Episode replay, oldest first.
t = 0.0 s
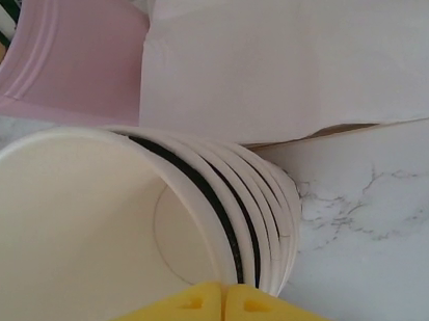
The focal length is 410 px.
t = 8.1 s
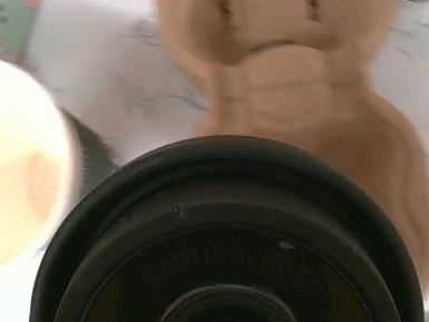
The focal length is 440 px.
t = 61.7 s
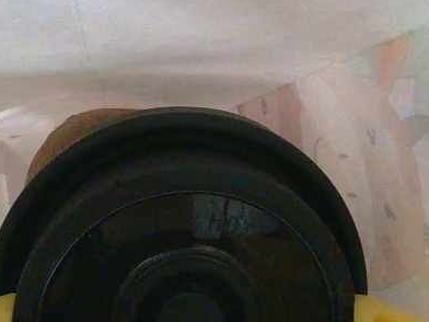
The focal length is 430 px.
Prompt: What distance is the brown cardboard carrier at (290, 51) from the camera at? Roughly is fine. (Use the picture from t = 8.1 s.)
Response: 8 inches

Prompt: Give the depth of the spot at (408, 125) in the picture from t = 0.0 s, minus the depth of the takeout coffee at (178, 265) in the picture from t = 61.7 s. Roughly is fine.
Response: 8 inches

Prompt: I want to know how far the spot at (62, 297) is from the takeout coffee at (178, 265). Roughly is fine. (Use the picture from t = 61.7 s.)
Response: 1 inch

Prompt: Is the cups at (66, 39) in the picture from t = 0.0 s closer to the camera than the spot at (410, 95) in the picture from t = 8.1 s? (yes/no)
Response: yes

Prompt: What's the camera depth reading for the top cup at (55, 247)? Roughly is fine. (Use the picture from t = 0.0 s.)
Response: 6 inches

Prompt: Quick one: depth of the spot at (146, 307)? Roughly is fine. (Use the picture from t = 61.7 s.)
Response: 3 inches

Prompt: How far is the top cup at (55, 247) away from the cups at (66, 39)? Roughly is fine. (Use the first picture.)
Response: 4 inches

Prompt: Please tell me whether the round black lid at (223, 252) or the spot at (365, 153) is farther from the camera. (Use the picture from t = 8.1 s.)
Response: the spot at (365, 153)

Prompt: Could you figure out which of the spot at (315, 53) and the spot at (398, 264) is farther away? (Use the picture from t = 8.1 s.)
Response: the spot at (315, 53)

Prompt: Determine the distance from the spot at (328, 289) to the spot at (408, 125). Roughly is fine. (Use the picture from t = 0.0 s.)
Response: 5 inches

